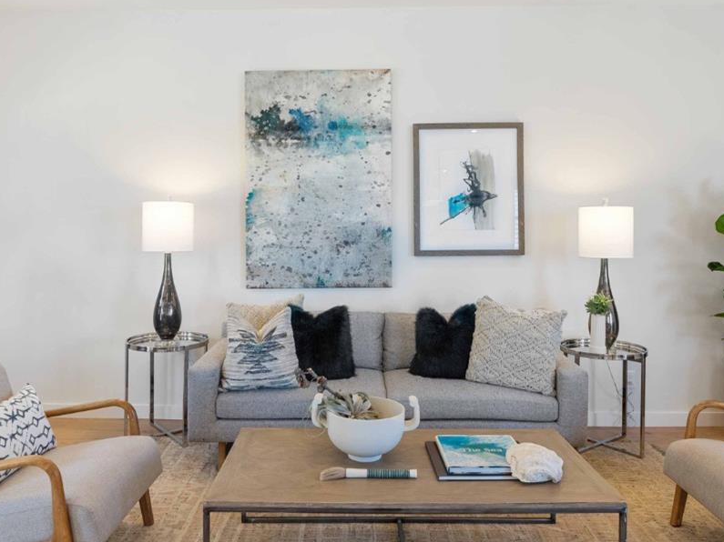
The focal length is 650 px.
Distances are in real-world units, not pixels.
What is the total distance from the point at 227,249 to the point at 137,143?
3.03 ft

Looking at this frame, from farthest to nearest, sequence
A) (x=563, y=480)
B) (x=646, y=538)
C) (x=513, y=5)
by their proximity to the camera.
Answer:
(x=513, y=5) → (x=646, y=538) → (x=563, y=480)

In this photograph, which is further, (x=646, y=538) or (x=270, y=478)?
(x=646, y=538)

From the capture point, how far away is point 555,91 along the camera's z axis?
417 centimetres

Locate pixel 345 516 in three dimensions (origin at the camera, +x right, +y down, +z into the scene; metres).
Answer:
(-0.05, 0.79, 2.15)

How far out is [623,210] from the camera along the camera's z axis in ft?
12.2

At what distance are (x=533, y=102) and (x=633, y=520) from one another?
2.52 m

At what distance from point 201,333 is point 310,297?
74cm

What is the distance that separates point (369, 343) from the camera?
4021 mm

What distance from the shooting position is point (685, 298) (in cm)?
427

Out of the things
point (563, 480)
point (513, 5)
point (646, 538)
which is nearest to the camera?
point (563, 480)

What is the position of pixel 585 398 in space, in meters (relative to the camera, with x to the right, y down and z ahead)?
(1.17, 0.66, 3.48)

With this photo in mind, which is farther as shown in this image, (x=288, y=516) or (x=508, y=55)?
(x=508, y=55)

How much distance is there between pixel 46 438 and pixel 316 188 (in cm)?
221

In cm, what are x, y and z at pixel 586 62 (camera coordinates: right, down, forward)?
(146, -137, 415)

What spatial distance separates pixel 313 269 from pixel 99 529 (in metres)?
2.27

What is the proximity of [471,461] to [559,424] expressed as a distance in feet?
4.06

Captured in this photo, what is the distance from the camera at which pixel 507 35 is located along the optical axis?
4.13m

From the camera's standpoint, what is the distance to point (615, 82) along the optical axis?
164 inches

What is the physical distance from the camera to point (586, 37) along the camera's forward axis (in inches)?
163

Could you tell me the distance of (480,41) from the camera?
4141mm

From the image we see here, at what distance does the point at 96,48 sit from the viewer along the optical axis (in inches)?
164

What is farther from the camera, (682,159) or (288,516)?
(682,159)
